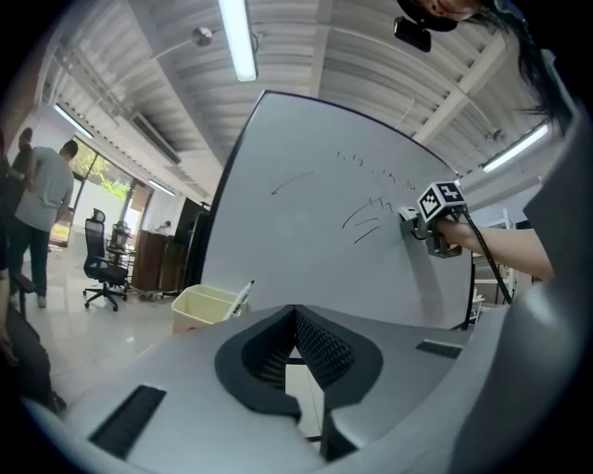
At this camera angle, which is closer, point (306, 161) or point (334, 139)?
point (306, 161)

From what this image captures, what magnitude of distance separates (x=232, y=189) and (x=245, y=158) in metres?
0.101

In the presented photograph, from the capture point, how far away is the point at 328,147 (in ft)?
1.296

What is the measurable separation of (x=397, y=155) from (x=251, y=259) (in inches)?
25.82

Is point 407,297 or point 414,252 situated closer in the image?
point 407,297

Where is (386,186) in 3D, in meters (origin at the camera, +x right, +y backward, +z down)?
(0.303, -0.402, -0.164)

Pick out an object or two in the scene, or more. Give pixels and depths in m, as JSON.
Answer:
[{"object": "marker", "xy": [244, 297], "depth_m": 0.232}]

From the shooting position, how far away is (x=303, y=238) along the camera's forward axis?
1.077 feet

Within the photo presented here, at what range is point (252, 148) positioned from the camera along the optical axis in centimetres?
35.6

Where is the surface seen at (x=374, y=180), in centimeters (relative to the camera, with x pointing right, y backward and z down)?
(25.5, -39.8, -17.7)

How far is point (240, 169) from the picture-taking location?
1.110 feet

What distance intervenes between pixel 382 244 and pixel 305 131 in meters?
0.426

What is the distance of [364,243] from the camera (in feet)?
1.147

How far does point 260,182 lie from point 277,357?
35.0 cm

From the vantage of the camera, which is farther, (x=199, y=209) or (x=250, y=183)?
(x=199, y=209)

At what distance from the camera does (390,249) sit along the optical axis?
0.359 meters

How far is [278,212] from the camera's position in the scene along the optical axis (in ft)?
1.086

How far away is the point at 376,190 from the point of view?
39.1 centimetres
